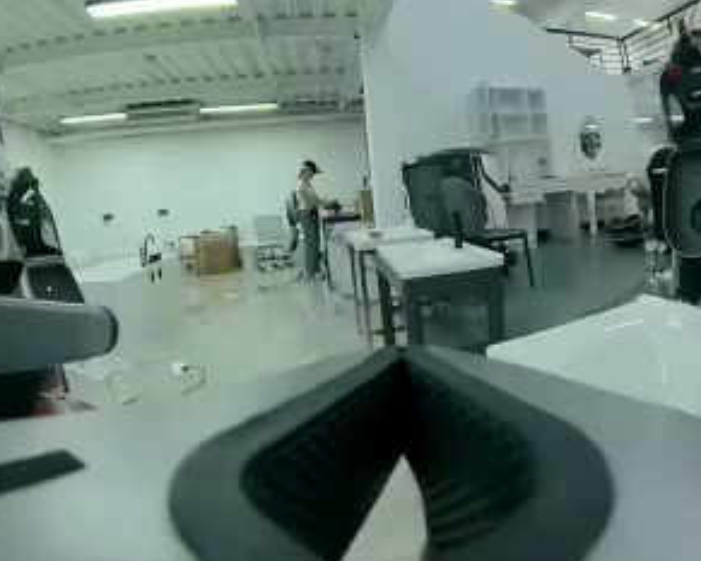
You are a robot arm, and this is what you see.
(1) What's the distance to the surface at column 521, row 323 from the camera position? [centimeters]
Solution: approximately 184.3 cm
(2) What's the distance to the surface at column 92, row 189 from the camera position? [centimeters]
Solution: approximately 482.7 cm
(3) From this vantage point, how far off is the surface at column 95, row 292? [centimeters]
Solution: approximately 265.1 cm
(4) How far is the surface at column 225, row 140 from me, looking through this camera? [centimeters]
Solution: approximately 480.9 cm
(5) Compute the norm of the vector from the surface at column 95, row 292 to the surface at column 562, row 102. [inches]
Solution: approximately 199.7 in
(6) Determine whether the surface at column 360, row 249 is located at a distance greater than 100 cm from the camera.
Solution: yes
